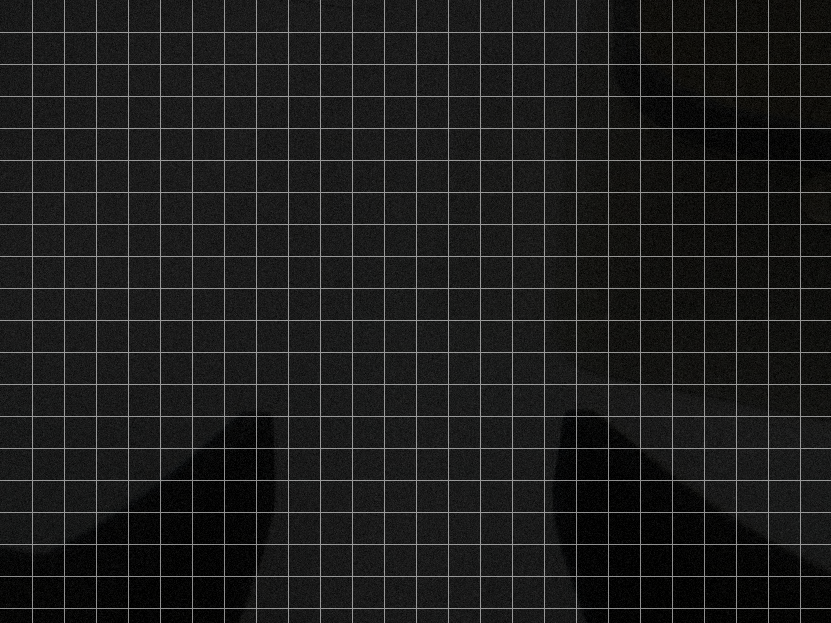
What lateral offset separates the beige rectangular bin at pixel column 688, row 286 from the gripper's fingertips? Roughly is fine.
right by 14 cm
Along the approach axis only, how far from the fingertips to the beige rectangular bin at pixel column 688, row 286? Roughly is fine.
approximately 19 cm
